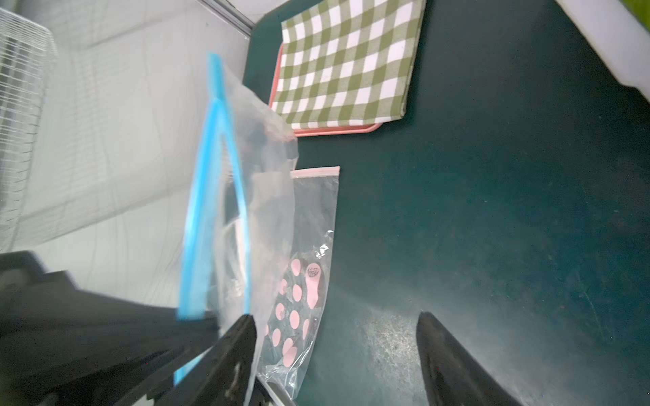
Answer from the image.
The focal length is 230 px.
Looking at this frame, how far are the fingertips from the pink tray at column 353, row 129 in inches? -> 12.0 in, roughly.
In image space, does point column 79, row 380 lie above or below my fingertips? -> In the camera image, point column 79, row 380 is below the fingertips.
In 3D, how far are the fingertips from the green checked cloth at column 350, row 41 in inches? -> Estimated at 16.5 in.
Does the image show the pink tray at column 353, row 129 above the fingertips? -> Yes.
